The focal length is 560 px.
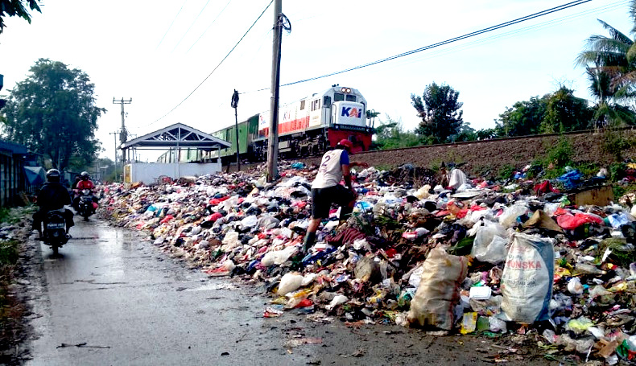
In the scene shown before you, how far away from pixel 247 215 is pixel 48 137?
45120 millimetres

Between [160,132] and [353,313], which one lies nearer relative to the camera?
[353,313]

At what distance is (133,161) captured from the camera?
30562 millimetres

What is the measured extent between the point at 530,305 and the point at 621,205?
13.6 feet

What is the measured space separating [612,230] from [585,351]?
7.61 ft

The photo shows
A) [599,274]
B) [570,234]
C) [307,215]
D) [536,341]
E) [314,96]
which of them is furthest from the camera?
[314,96]

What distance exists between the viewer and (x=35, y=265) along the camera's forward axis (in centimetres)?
820

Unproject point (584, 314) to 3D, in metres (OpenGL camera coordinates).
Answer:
(2.13, -1.05, -4.44)

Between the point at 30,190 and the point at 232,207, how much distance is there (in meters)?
23.8

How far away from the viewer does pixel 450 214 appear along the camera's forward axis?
291 inches

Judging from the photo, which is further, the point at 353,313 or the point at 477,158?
the point at 477,158

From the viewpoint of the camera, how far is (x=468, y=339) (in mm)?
4316

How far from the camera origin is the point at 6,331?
4.69 m

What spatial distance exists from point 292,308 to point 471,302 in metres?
1.69

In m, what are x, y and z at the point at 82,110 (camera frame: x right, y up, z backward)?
(-21.70, 6.68, -51.22)

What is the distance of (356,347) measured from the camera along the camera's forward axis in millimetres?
4199

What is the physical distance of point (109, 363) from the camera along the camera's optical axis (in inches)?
153

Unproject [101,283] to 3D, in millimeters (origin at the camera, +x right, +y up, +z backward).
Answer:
(-2670, -1243, -6867)

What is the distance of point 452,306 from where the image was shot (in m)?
4.58

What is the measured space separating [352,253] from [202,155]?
3623 cm

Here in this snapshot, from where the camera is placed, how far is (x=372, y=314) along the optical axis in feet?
16.4

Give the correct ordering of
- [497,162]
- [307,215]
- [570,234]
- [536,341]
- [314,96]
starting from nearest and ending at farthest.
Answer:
[536,341] < [570,234] < [307,215] < [497,162] < [314,96]

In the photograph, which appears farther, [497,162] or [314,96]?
[314,96]
